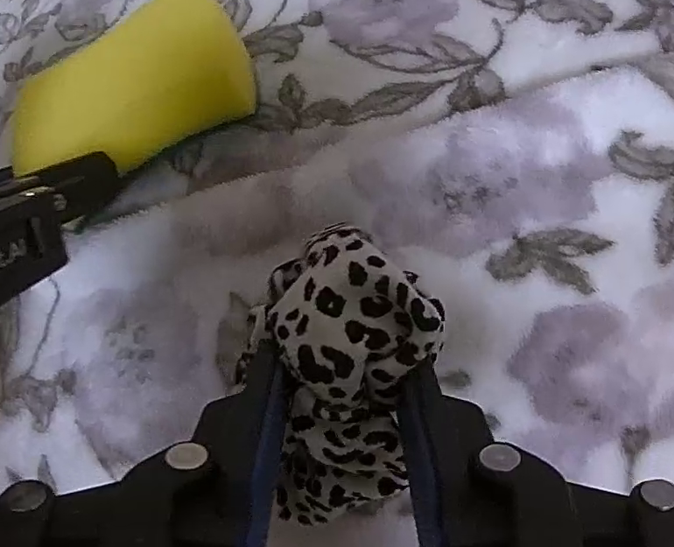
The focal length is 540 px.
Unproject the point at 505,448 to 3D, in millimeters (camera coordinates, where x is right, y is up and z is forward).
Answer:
(27, -29, 81)

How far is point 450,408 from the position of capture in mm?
96

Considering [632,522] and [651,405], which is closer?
[632,522]

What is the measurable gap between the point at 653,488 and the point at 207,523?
6.8 cm

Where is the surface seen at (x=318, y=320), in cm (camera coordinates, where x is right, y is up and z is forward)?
(-0.4, -0.9, 10.4)

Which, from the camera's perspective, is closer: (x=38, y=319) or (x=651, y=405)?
(x=651, y=405)

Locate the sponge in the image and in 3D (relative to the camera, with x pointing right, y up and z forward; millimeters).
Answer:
(143, 79), at (-71, 69, 178)

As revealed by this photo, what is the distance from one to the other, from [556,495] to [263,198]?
131mm

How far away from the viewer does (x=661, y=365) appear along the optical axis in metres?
0.130

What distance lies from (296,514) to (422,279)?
77 millimetres

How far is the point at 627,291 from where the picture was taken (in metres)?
0.140

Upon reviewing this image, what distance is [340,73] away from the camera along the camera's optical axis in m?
0.201

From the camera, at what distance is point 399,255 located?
0.167 metres

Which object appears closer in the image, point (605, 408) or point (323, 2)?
point (605, 408)

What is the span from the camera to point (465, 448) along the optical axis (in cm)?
8.6

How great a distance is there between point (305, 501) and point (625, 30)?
0.632 feet

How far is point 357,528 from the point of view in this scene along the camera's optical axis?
0.140m

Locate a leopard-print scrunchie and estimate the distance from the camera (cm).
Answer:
(353, 350), 10.3 cm

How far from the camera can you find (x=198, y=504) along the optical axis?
0.249ft
